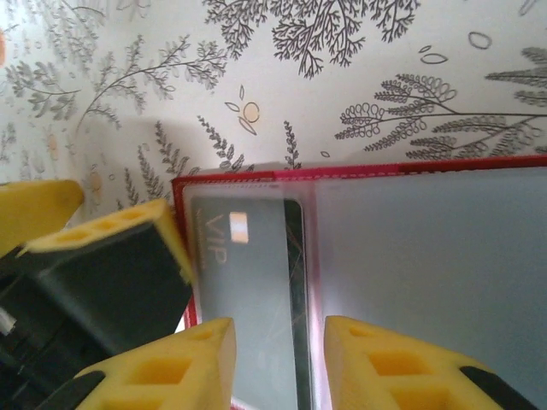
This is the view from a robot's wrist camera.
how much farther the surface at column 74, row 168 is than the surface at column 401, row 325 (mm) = 113
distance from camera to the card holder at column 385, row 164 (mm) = 96
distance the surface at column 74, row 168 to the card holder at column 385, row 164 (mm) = 196
